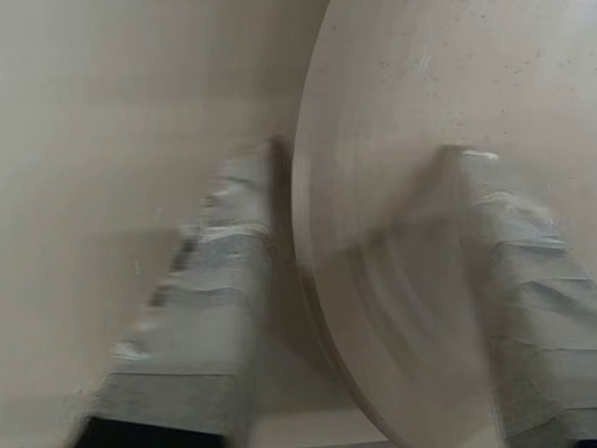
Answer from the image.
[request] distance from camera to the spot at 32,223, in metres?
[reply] 0.141 metres
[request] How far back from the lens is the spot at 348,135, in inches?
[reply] 5.5 inches
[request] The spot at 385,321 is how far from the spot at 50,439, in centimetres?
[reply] 10.2 centimetres
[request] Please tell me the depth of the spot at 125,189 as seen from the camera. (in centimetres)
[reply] 13.9 centimetres
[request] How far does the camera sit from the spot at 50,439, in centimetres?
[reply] 17.4 centimetres
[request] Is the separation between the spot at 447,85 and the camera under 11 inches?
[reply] yes
